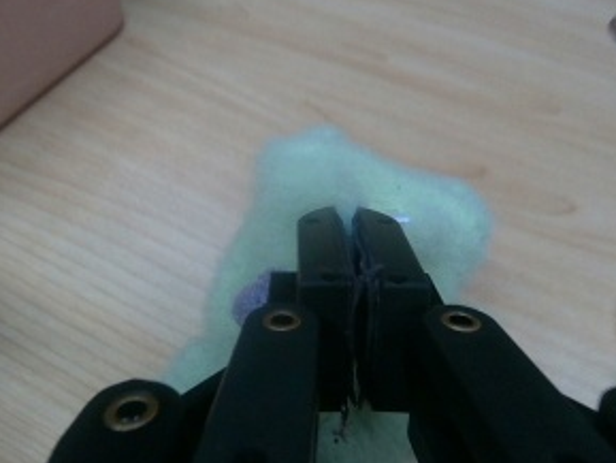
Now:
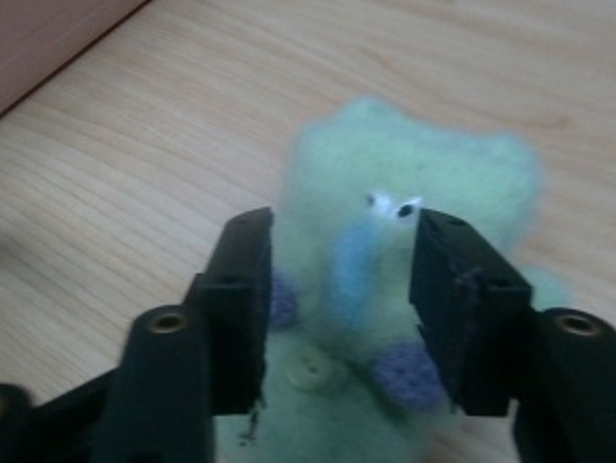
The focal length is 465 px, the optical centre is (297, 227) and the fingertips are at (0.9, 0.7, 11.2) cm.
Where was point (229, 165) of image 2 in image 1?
[185, 218]
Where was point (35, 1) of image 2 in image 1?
out of view
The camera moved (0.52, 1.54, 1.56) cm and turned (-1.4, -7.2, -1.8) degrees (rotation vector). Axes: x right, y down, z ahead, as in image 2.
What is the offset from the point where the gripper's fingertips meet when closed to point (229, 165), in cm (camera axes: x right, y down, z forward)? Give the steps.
Match in image 1: (185, 218)
Lens distortion: small
With the camera's turn undone = (185, 218) rotated by (1.4, 7.2, 1.8) degrees = (246, 204)
Shift in y = 204 - 165 = 39 px
Pixels from centre = 204 - 227 = -23 px
Depth = (focal length * move down - pixels from centre * move ahead) / shift = (465 * 1.54 - (-23) * 1.56) / 39 = (716.1 - (-35.88)) / 39 = 751.98 / 39 = 19.3 cm
Right of the camera = (x - centre x) * depth / focal length = (229 - 297) * 19.3 / 465 = -2.8 cm
Down from the camera = (y - centre y) * depth / focal length = (165 - 227) * 19.3 / 465 = -2.6 cm
From the fingertips = (right, down, depth) - fingertips = (-2.8, -2.6, 19.3) - (0.9, 0.7, 11.2) = (-3.7, -3.3, 8.1) cm
Would the fingertips close on that exact spot? no
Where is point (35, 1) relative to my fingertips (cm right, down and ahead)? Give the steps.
Match in image 1: out of view, so can't triangulate
Depth by eye ~ 19.9 cm
Right of the camera ~ -11.4 cm
Down from the camera ~ -9.8 cm
From the fingertips = (right, down, depth) - fingertips = (-11.4, -9.8, 19.9) - (0.9, 0.7, 11.2) = (-12.3, -10.5, 8.7) cm
Would the fingertips close on that exact spot? no
